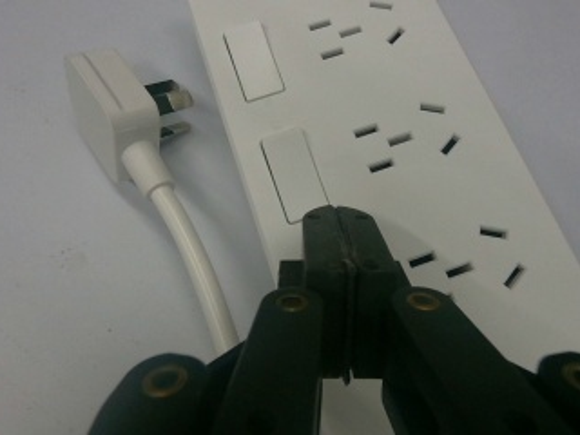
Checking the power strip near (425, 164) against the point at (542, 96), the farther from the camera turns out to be the point at (542, 96).
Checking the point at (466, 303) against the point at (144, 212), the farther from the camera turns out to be the point at (144, 212).
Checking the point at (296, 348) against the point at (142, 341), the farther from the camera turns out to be the point at (142, 341).
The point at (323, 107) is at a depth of 13 centimetres.
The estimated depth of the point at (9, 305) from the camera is 14 centimetres.
